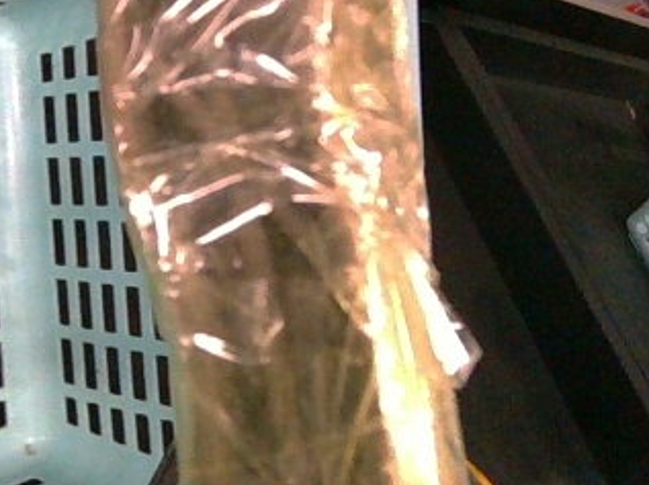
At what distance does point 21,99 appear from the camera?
34.1cm

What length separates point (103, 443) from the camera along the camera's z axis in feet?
1.099

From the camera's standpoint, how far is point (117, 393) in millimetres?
333

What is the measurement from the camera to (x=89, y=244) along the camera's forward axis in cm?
32.7

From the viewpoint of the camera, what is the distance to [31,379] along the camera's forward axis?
34.3cm

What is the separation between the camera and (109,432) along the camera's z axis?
13.23 inches

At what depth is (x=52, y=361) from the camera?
1.126 ft

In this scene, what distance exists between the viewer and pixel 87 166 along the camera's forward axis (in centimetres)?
32.5
